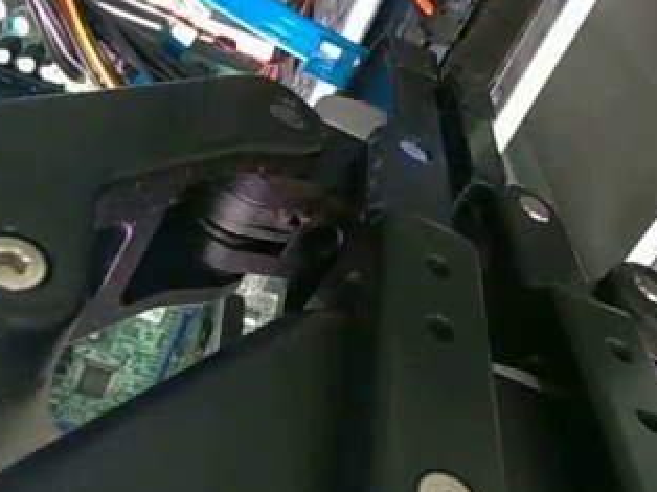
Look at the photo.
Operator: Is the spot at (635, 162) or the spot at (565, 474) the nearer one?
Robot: The spot at (565, 474)
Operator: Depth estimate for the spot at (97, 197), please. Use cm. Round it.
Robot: Approximately 8 centimetres
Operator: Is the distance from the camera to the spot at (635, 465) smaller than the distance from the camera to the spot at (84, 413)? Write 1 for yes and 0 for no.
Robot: 1
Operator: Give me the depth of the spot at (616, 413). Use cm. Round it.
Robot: Approximately 8 centimetres
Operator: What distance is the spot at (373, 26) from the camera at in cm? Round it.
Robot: Approximately 17 centimetres
